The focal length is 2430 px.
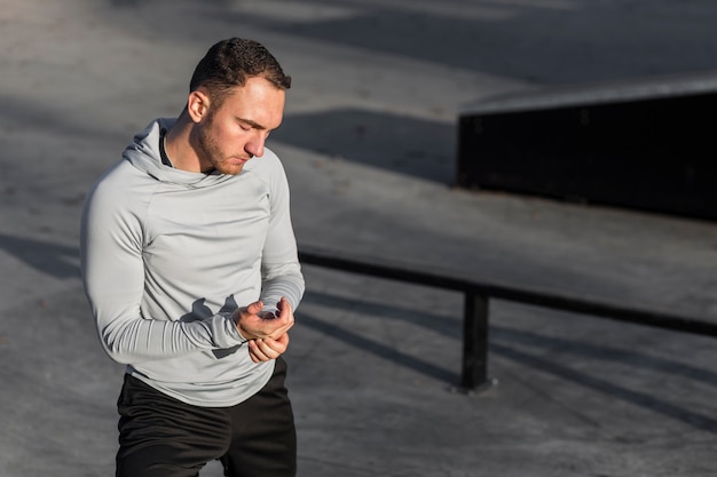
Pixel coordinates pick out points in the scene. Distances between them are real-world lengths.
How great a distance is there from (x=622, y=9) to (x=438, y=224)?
28087mm

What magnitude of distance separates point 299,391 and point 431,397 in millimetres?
765

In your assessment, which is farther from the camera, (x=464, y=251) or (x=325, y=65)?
(x=325, y=65)

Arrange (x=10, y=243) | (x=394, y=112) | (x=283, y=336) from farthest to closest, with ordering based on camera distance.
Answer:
(x=394, y=112) → (x=10, y=243) → (x=283, y=336)

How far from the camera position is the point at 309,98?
3054 centimetres

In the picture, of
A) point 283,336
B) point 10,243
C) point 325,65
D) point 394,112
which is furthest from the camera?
point 325,65

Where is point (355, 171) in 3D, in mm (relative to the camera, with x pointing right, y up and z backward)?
(-29, 679, -24364)

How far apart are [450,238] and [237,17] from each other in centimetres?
2240

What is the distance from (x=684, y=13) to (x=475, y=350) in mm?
34374

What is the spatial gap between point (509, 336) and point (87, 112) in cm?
1291

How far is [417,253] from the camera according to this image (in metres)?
19.6

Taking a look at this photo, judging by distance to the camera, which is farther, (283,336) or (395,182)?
(395,182)

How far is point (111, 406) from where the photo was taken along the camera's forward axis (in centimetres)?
1360

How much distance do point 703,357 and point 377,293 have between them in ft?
10.0

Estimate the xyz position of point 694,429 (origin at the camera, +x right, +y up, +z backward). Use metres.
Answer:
(1.83, -1.04, -13.20)

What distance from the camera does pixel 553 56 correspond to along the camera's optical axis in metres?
37.8

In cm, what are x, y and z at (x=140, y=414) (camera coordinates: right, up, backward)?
(-70, -56, -774)

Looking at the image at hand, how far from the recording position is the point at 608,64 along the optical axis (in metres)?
37.0

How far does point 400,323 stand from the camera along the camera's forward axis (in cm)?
1645

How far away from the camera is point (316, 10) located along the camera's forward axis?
1754 inches

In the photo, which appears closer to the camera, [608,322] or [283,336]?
[283,336]

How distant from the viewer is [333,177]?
23742 mm

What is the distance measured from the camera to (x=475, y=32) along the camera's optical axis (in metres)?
41.7
